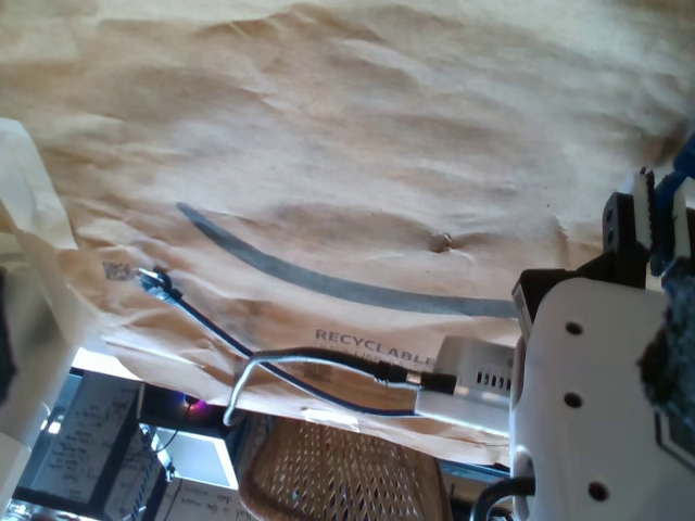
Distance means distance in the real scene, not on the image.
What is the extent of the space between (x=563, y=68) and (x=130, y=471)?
6.697ft

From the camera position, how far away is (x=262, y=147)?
333 mm

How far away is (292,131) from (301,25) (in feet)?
0.206

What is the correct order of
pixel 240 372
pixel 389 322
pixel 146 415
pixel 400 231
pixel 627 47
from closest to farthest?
pixel 627 47, pixel 400 231, pixel 389 322, pixel 240 372, pixel 146 415

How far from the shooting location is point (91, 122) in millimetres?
349

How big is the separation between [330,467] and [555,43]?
1394 mm

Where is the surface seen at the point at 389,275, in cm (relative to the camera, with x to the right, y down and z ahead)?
(2.8, 0.6, 41.1)

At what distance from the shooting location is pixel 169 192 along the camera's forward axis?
1.262 ft

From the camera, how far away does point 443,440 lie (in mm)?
553

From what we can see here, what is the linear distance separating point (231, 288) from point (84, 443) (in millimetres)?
2308

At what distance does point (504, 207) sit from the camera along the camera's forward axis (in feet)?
1.113

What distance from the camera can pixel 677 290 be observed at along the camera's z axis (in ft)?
0.414

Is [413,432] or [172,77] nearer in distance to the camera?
[172,77]

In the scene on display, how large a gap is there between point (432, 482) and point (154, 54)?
148.6cm

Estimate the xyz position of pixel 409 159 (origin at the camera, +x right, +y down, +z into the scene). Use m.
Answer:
(0.032, -0.052, 0.322)

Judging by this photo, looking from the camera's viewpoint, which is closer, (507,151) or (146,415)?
(507,151)

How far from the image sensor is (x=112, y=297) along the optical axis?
0.494 m

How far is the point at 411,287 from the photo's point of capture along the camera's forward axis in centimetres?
41.7

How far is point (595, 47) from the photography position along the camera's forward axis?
25.0 cm

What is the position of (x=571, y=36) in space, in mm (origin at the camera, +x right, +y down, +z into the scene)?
(84, -85, 248)

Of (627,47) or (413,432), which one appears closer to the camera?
(627,47)

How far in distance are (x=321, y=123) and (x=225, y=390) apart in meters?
0.330

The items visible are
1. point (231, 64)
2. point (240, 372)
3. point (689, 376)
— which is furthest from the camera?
point (240, 372)
